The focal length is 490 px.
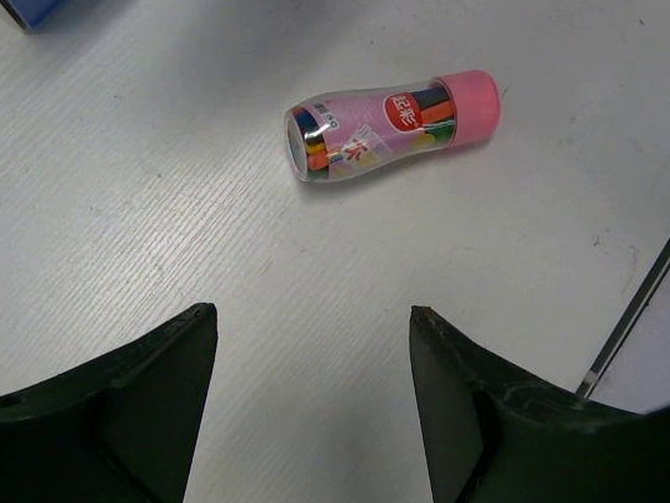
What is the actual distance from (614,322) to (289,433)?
22.8 cm

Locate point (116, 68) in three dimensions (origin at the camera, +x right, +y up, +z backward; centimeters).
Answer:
(-13.1, 11.0, -29.3)

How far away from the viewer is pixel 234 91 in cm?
30.4

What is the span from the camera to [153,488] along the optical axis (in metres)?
0.10

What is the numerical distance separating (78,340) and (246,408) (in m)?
0.10

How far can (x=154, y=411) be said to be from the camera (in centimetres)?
9.8

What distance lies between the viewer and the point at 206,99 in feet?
0.99

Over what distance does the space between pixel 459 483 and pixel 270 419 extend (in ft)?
0.69

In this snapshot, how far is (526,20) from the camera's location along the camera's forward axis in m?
0.35

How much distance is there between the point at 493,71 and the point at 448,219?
0.360ft

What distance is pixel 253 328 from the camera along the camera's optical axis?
0.29m

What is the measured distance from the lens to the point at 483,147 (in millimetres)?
330

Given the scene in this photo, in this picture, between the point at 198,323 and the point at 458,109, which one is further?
the point at 458,109

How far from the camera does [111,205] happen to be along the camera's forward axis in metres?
0.28

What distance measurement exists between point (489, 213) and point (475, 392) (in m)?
0.26

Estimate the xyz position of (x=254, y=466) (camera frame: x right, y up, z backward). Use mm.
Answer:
(-46, -123, -278)

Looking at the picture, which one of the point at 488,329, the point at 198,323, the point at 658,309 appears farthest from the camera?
the point at 658,309

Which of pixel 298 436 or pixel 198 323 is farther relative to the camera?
pixel 298 436

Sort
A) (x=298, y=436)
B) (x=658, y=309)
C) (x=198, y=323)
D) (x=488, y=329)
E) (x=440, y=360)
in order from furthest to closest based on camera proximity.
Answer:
(x=658, y=309), (x=488, y=329), (x=298, y=436), (x=198, y=323), (x=440, y=360)

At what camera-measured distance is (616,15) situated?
363 millimetres

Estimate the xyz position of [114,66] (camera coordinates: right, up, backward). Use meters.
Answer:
(-0.133, 0.111, -0.293)

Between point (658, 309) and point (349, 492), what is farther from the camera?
point (658, 309)

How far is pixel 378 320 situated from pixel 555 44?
23.5cm
